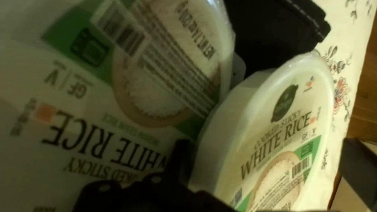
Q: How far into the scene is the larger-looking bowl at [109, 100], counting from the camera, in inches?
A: about 4in
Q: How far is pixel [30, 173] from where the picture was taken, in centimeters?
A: about 10cm
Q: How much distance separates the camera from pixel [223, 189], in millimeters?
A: about 138mm
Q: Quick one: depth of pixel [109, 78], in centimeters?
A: about 11cm
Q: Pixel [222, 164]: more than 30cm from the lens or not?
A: no
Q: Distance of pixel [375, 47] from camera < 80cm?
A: no
